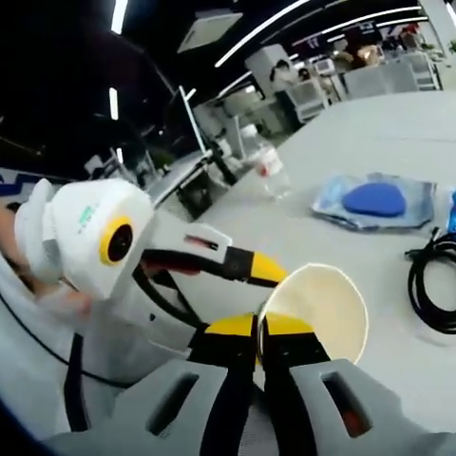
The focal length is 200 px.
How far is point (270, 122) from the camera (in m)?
3.932
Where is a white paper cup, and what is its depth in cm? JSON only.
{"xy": [317, 294], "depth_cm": 11.9}
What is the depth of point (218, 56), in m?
3.357
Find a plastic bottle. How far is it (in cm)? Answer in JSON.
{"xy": [260, 152], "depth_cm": 39.0}
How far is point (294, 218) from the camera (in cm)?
36.9
